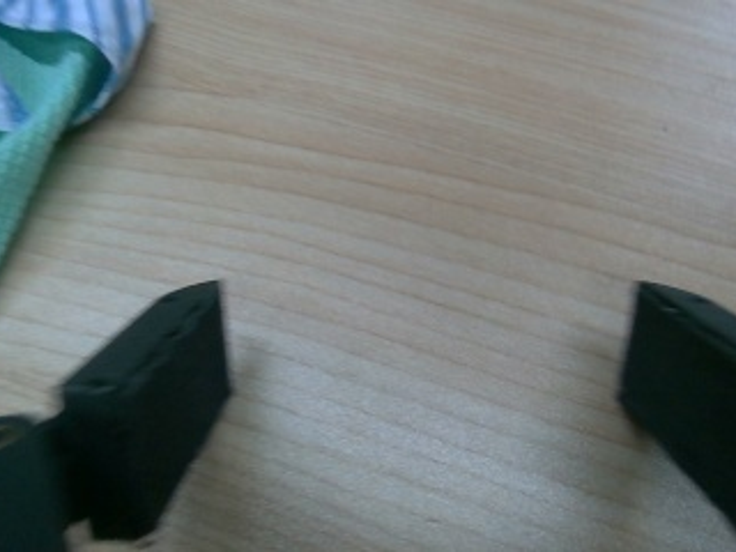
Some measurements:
Checking: how far is the spot at (594, 212) from my camera right now (meters)?
Answer: 0.118
distance from the spot at (97, 212) to the spot at (594, 212) (meters)?
Answer: 0.120
Would you say the spot at (288, 210) or the spot at (143, 527) is farther from the camera?
Answer: spot at (288, 210)
Which of the spot at (256, 47) and the spot at (51, 362) is at the front, depth-wise?
Answer: spot at (51, 362)
